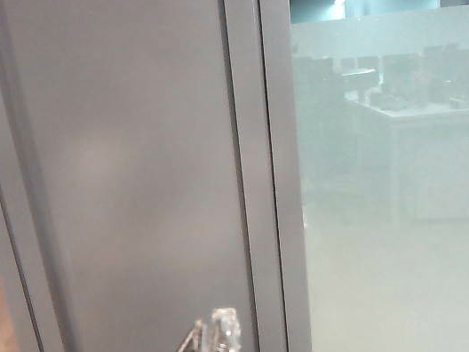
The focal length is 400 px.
Figure out whether the vertical frame post at (261, 155) lies left or right of the hand. Answer: right
Guess how far the vertical frame post at (261, 155) is from the lens. No need to be exact. Answer: 35 centimeters
